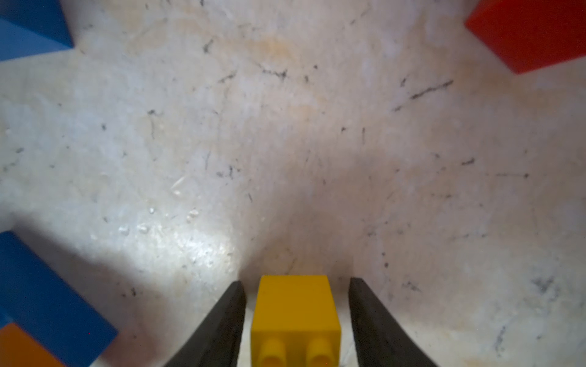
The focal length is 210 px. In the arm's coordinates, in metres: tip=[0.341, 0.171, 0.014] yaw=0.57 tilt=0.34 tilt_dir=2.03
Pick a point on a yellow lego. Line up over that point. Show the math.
Yellow lego: at (296, 333)
Spot straight below the gripper: (296, 297)
Error right in the picture ≈ -0.002 m
Error up in the picture ≈ 0.007 m (as if seen from straight overhead; perspective puts the point's pixel below the landing spot)
Picture right, in the arm's axes = (cos(yaw), sin(yaw)) = (cos(0.57), sin(0.57)) = (0.842, 0.540)
Picture up, in the arm's axes = (-sin(yaw), cos(yaw)) = (-0.540, 0.842)
Move = error right × picture right + error up × picture up = -0.002 × (0.842, 0.540) + 0.007 × (-0.540, 0.842) = (-0.005, 0.005) m
Target = tip + move = (0.341, 0.171) + (-0.005, 0.005) = (0.336, 0.176) m
Distance to move = √((-0.005)² + 0.005²) = 0.007 m
Already lined up (within 0.02 m)? 0.007 < 0.02, so yes
